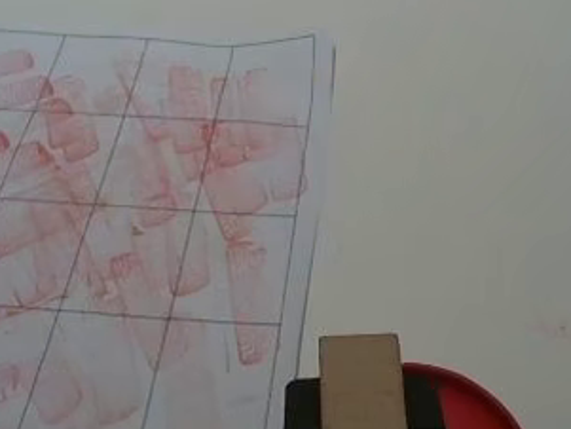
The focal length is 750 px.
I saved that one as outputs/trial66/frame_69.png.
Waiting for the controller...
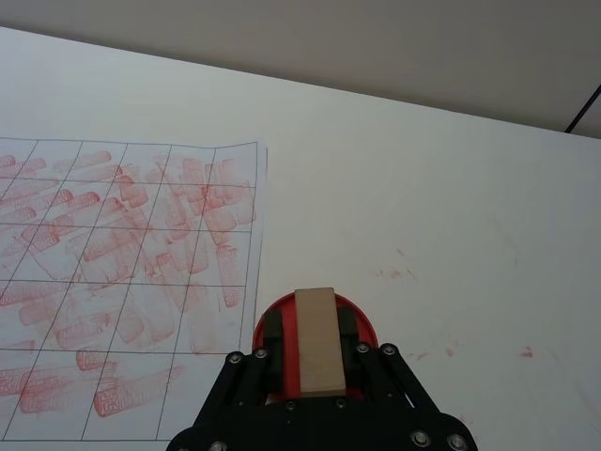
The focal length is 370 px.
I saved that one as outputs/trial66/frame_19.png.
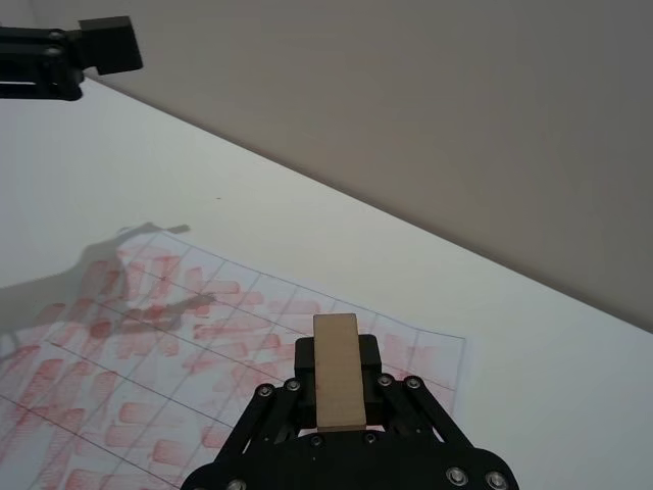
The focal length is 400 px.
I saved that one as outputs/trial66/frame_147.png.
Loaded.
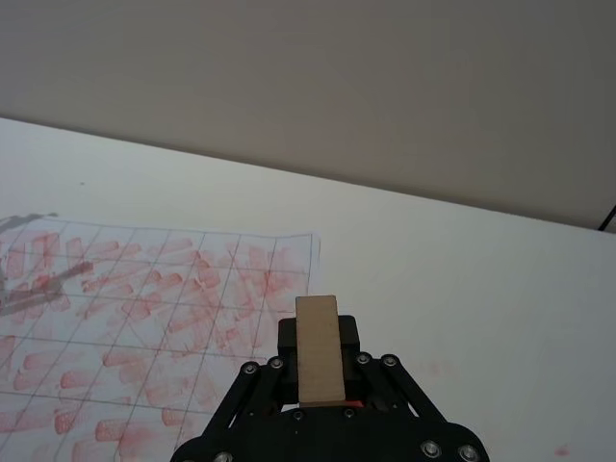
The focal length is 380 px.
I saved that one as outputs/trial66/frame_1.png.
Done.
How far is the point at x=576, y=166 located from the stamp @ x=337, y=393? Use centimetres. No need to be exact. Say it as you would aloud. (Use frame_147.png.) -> twenty-five centimetres
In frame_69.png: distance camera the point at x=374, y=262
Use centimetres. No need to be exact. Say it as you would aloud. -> twenty-three centimetres
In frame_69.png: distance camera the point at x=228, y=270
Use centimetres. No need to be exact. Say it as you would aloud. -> twenty-three centimetres
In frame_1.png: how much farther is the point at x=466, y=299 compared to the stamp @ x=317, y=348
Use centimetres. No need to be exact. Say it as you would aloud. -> fifteen centimetres
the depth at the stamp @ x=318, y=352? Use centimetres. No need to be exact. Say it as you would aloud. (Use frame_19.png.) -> fourteen centimetres
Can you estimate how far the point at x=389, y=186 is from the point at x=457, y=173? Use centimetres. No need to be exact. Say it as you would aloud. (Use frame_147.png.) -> seven centimetres
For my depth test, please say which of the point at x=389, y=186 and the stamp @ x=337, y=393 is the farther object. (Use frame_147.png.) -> the point at x=389, y=186
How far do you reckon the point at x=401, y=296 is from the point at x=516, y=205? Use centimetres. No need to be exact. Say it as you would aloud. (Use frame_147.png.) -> twelve centimetres
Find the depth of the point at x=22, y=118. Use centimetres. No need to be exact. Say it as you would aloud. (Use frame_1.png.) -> forty-seven centimetres
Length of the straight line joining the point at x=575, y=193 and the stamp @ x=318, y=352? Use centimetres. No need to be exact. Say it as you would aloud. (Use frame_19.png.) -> twenty-six centimetres
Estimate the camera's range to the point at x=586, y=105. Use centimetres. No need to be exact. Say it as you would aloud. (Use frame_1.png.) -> thirty-one centimetres
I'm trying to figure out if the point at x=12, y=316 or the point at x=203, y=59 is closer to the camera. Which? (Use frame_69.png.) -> the point at x=12, y=316
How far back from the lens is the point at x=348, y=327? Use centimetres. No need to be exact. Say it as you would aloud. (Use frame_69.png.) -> twenty-two centimetres
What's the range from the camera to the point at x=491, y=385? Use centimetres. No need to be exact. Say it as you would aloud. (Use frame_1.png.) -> twenty-five centimetres
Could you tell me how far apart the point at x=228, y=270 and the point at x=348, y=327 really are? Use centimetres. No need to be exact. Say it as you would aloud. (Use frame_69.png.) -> four centimetres
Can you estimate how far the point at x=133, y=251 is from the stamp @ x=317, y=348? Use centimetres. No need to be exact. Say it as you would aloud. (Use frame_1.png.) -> twenty-four centimetres
